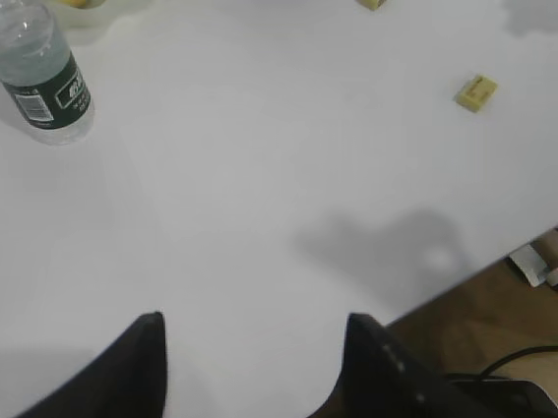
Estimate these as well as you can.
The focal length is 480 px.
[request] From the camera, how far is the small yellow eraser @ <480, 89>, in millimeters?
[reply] 439 mm
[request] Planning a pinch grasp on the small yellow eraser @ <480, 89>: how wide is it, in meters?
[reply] 0.024 m
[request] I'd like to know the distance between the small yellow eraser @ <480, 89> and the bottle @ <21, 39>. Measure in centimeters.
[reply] 38.2 cm
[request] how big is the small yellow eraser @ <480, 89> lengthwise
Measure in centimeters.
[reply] 3.5 cm
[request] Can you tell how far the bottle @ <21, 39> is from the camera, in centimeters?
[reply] 34.2 cm
